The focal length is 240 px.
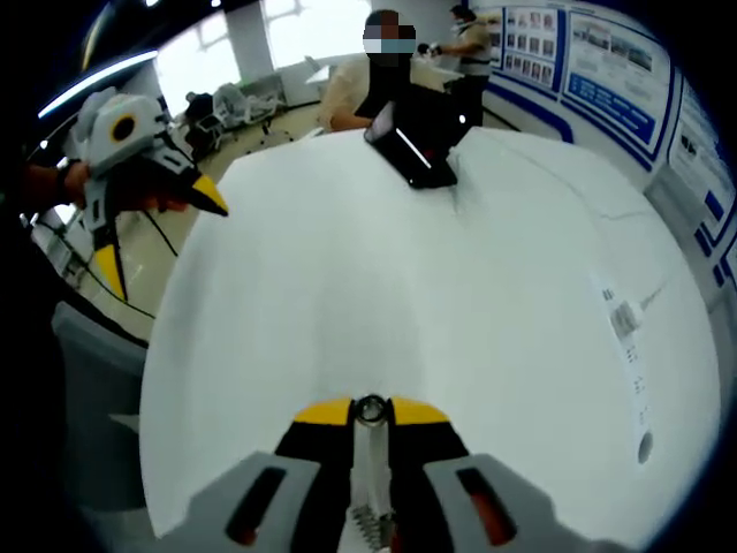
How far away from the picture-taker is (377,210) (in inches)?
11.41

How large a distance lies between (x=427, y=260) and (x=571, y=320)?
172 mm

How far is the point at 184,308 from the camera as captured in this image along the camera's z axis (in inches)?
9.13

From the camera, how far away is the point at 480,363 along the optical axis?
0.18 metres

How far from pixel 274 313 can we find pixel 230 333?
5.3 cm

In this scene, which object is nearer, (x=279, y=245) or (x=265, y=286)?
(x=265, y=286)

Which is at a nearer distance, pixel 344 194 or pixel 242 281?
pixel 242 281

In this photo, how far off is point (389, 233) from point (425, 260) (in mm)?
54

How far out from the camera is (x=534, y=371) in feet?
0.55

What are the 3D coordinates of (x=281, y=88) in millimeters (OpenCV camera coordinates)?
(-1451, -3154, 2696)

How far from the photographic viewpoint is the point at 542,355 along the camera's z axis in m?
0.17

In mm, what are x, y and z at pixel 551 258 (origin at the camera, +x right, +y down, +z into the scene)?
(213, -32, 230)

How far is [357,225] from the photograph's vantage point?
0.28 metres

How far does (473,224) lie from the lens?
0.27 meters

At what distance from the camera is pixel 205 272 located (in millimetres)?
260

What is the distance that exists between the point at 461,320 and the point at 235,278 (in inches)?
9.65

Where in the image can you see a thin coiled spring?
(366, 520)

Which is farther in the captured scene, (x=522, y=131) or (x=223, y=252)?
(x=522, y=131)
